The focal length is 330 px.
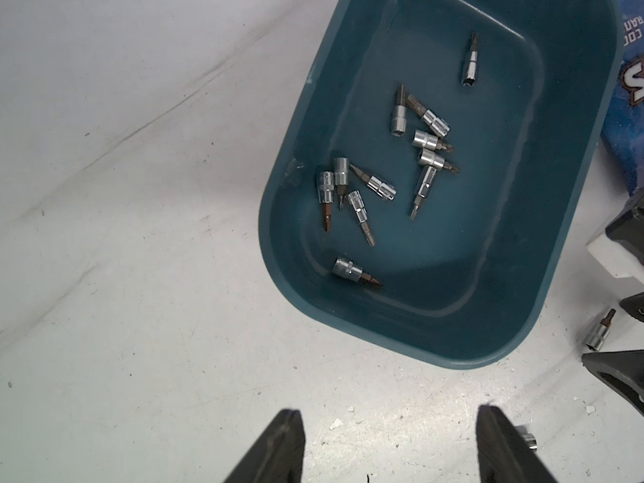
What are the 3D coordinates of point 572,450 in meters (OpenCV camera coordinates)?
(0.201, 0.157, 0.241)

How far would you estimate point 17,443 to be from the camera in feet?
0.773

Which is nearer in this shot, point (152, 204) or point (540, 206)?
point (540, 206)

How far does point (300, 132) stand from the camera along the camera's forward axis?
174 millimetres

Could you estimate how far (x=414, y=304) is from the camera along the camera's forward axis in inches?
9.20

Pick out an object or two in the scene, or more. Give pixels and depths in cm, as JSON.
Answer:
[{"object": "teal storage box", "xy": [434, 150], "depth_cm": 23.3}]

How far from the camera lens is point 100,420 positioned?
23.6 centimetres

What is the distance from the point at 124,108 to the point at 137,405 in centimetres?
17.8

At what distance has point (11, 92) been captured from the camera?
23.0cm

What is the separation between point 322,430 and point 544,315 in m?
0.187

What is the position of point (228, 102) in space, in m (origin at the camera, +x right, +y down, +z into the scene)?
(-0.060, -0.088, 0.232)

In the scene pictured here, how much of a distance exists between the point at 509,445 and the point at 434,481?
21.4cm

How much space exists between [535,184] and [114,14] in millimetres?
295

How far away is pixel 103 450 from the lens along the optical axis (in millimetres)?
236

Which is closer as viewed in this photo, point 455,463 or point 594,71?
point 594,71

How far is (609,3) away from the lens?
16.9cm

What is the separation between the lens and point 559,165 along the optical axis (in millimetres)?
191
